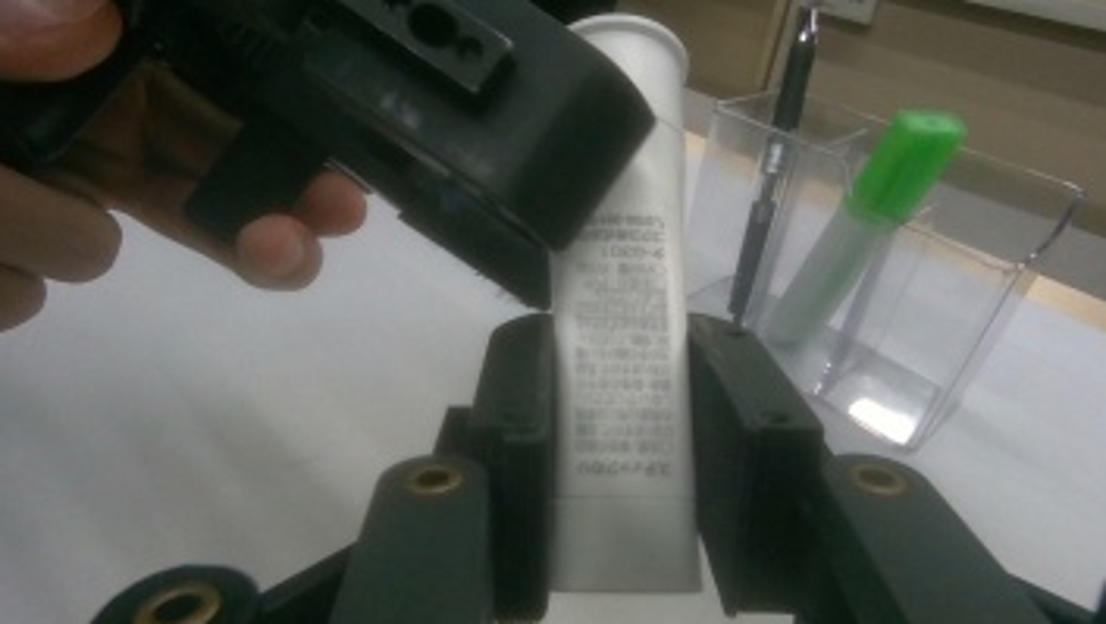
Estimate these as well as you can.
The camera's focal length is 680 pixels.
the highlighter at [919, 142]_width = 0.020 metres
the highlighter at [919, 142] measured length = 0.108 metres
the highlighter at [919, 142] range from camera = 0.225 metres
camera-to-pen at [775, 167] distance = 0.267 metres
straight-line distance the highlighter at [919, 142] to the pen at [775, 167] = 0.055 metres
